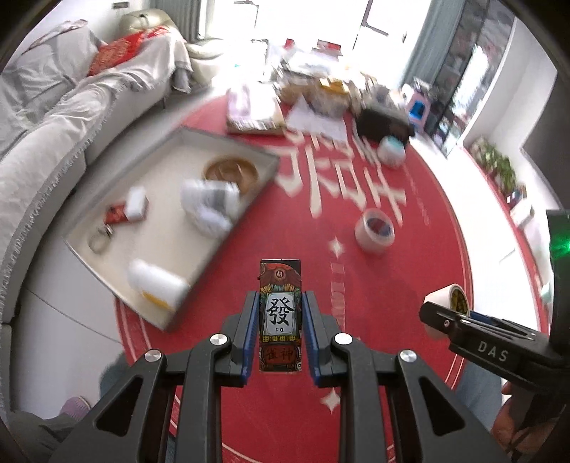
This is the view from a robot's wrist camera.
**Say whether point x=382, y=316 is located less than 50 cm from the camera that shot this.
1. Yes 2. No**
1

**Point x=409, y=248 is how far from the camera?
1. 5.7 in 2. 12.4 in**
2

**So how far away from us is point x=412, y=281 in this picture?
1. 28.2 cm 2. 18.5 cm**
1

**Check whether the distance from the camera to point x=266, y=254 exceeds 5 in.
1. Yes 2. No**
1

